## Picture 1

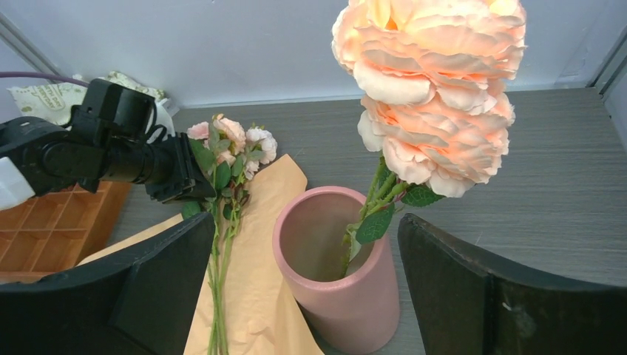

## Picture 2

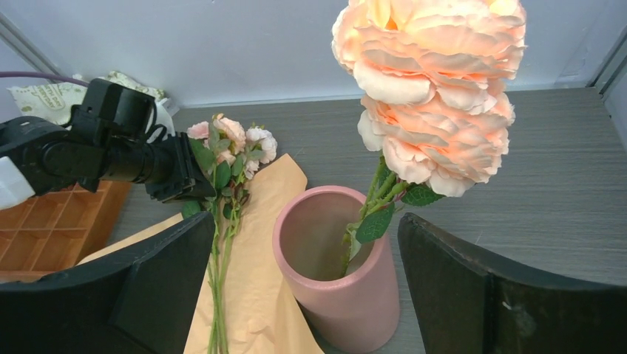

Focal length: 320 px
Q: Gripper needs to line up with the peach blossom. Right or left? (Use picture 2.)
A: right
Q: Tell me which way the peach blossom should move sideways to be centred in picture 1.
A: left
